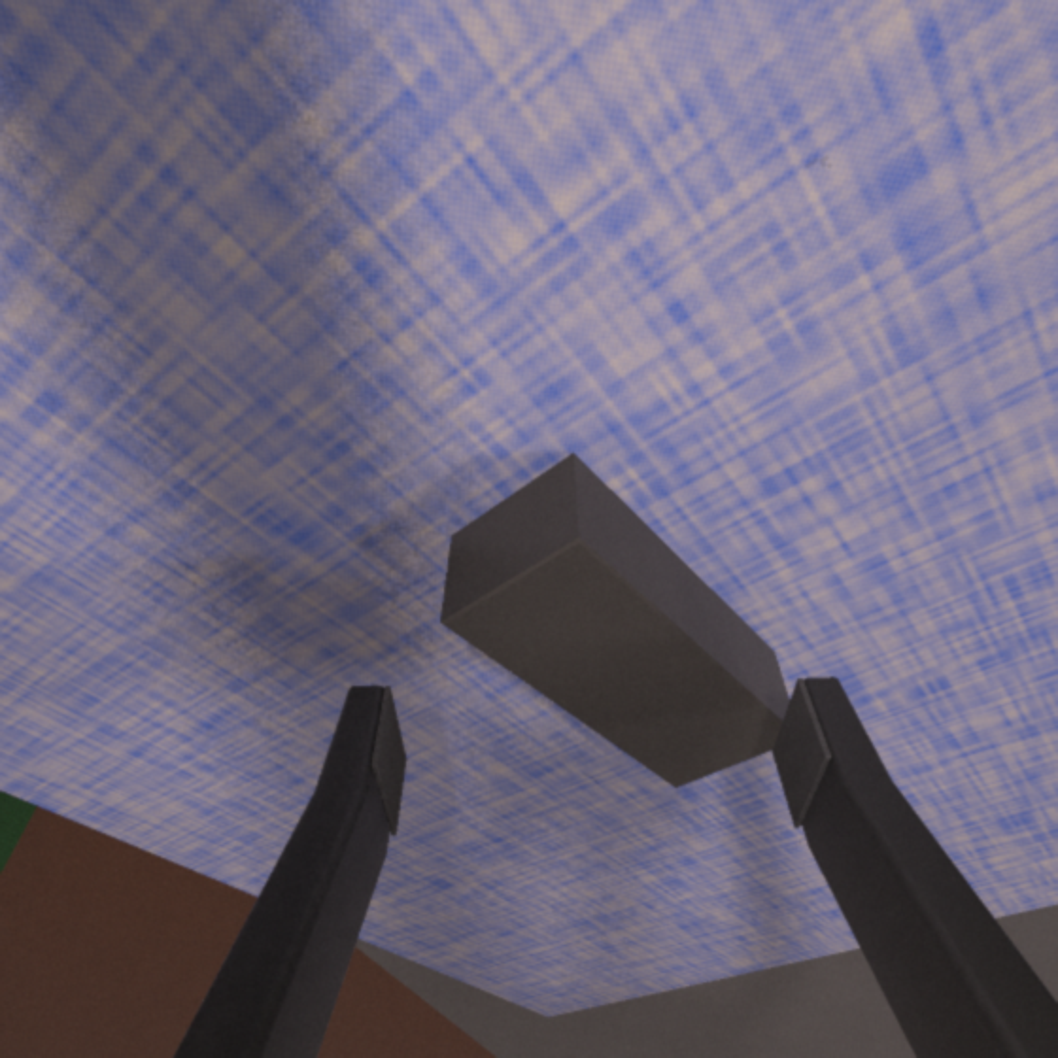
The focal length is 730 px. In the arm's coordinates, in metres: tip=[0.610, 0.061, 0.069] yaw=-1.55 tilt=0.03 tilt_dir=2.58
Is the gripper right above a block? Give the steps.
Block: at (613, 626)
Spot straight below the gripper: (587, 671)
Offset right in the image ≈ 0.004 m
Offset up in the image ≈ 0.013 m
Image right, in the arm's axes = (cos(yaw), sin(yaw)) = (cos(-1.55), sin(-1.55)) = (0.021, -1.000)
Image up, in the arm's axes = (-sin(yaw), cos(yaw)) = (1.000, 0.021)
Move = offset right × image right + offset up × image up = 0.004 × (0.021, -1.000) + 0.013 × (1.000, 0.021) = (0.013, -0.004) m
Target = tip + move = (0.610, 0.061) + (0.013, -0.004) = (0.623, 0.057) m
Distance to move = √(0.013² + (-0.004)²) = 0.014 m
Lined up (within 0.02 m)? 0.014 < 0.02, so yes
